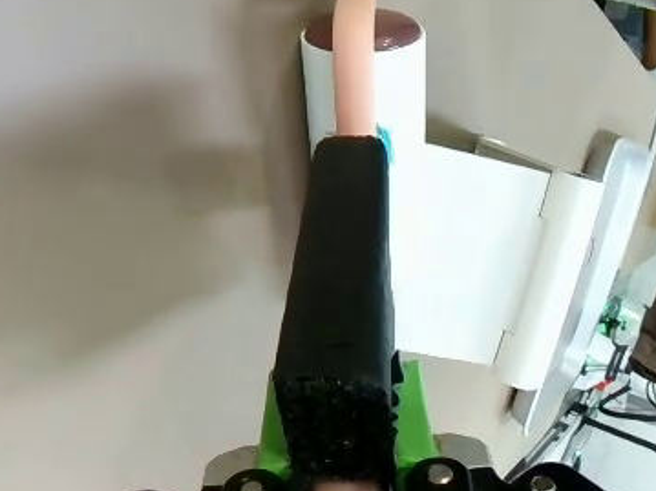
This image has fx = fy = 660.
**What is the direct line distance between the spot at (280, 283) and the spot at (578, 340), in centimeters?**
79.7

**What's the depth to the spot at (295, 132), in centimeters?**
24.6

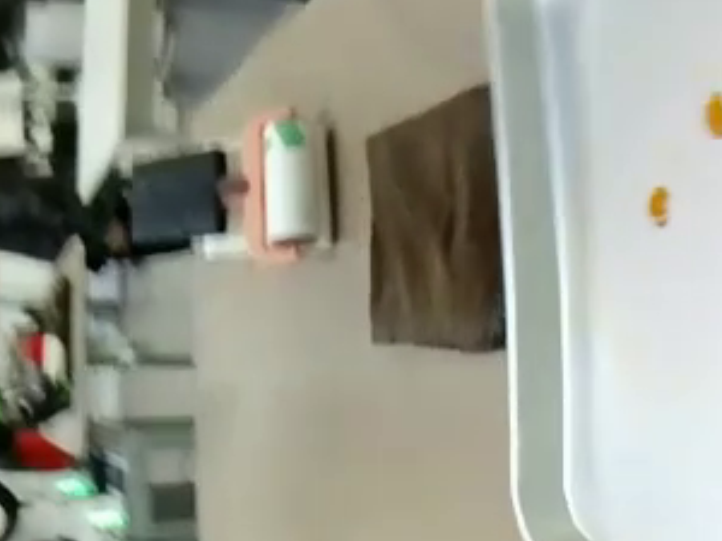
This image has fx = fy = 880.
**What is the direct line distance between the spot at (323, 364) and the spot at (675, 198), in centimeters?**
42.5

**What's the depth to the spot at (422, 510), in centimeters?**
59.6

